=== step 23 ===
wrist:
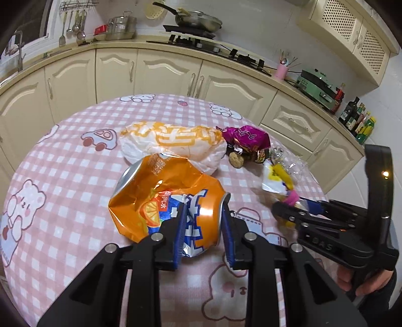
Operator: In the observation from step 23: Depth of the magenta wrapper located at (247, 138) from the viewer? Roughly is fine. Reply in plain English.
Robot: 0.20 m, roughly.
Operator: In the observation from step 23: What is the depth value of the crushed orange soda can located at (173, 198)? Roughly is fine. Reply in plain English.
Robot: 0.13 m or so.
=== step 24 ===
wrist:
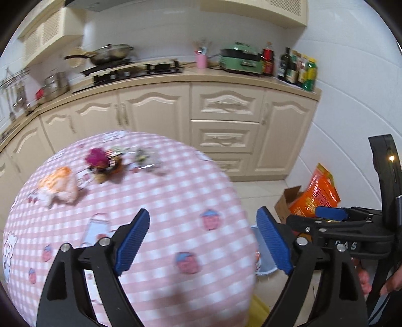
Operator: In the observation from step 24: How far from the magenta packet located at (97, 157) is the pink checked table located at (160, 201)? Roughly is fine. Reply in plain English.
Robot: 0.13 m
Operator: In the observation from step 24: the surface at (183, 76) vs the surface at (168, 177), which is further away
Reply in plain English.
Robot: The surface at (183, 76) is the more distant one.
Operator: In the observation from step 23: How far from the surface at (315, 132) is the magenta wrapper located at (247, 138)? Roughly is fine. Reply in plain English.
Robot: The distance is about 0.79 m.
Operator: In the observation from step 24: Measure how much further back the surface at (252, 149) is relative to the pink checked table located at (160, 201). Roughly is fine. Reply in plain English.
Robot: About 0.77 m further away.
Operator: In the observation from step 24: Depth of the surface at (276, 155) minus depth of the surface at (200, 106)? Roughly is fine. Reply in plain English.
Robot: 0.25 m behind.
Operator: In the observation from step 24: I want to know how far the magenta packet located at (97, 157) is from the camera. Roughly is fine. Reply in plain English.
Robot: Somewhere near 0.21 m.
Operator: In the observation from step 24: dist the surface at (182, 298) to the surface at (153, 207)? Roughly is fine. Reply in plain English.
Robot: approx 0.13 m
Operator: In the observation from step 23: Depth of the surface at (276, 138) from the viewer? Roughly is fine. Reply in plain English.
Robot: 0.82 m, roughly.
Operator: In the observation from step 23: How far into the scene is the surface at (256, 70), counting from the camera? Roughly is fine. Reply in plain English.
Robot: The surface at (256, 70) sits about 0.63 m away.
